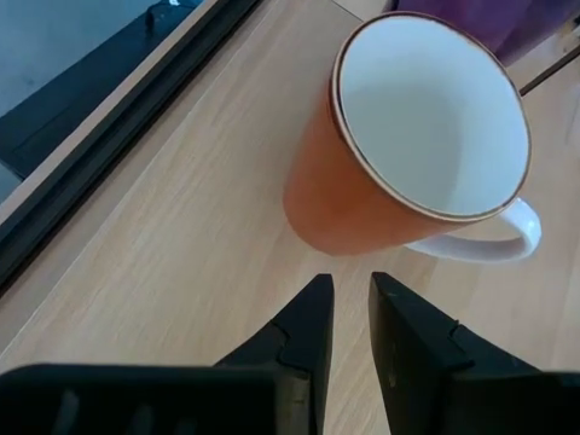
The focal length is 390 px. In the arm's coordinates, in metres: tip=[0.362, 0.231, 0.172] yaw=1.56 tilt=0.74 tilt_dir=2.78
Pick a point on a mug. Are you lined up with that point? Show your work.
Mug: at (410, 168)
Going straight down, the gripper lands at: (256, 330)
Gap right in the image: about 0.032 m
Gap up in the image: about 0.051 m
Image right, in the arm's axes = (cos(yaw), sin(yaw)) = (cos(1.56), sin(1.56)) = (0.011, 1.000)
Image up, in the arm's axes = (-sin(yaw), cos(yaw)) = (-1.000, 0.011)
Move = gap right * image right + gap up * image up = 0.032 * (0.011, 1.000) + 0.051 * (-1.000, 0.011) = (-0.051, 0.033) m
Goal = tip + move = (0.362, 0.231) + (-0.051, 0.033) = (0.311, 0.264) m
Distance to move = sqrt((-0.051)^2 + 0.033^2) = 0.061 m
Lined up (within 0.02 m)? 0.061 >= 0.02, so no
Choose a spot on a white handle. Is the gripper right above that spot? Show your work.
White handle: at (447, 247)
Going straight down, the gripper lands at: (256, 330)
Gap right in the image: about 0.098 m
Gap up in the image: about 0.044 m
Image right, in the arm's axes = (cos(yaw), sin(yaw)) = (cos(1.56), sin(1.56)) = (0.011, 1.000)
Image up, in the arm's axes = (-sin(yaw), cos(yaw)) = (-1.000, 0.011)
Move = gap right * image right + gap up * image up = 0.098 * (0.011, 1.000) + 0.044 * (-1.000, 0.011) = (-0.043, 0.098) m
Goal = tip + move = (0.362, 0.231) + (-0.043, 0.098) = (0.319, 0.329) m
Distance to move = sqrt((-0.043)^2 + 0.098^2) = 0.107 m
Lined up (within 0.02 m)? 0.107 >= 0.02, so no
